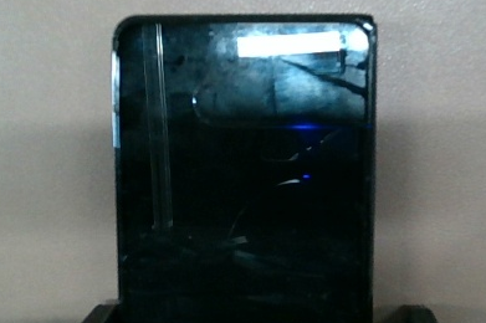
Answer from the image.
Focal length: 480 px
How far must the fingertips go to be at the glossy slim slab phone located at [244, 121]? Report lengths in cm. Around 7.7 centimetres to the glossy slim slab phone located at [244, 121].
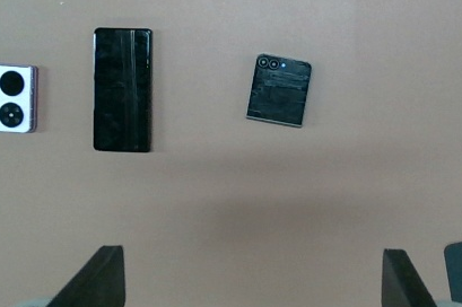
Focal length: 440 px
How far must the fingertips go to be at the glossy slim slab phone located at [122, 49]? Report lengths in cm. Around 43.9 centimetres to the glossy slim slab phone located at [122, 49].
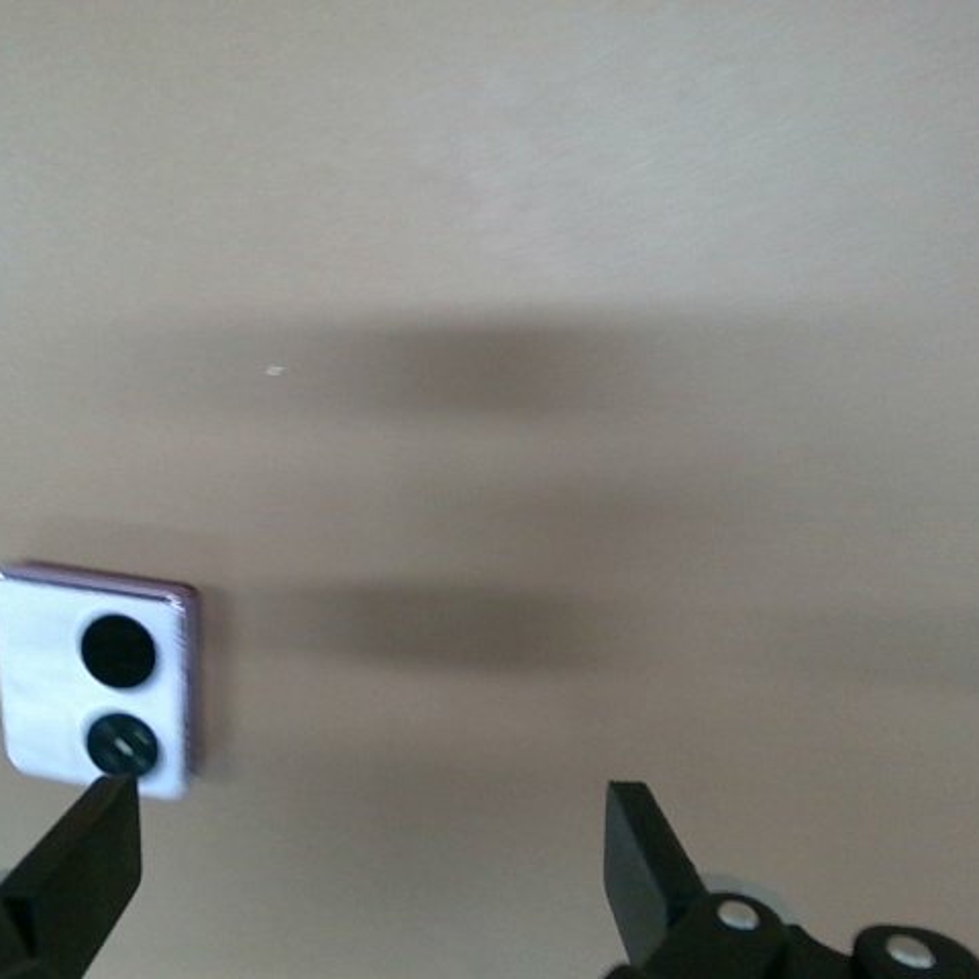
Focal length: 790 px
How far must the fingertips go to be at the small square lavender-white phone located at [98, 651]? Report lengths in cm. Around 16.2 centimetres to the small square lavender-white phone located at [98, 651].
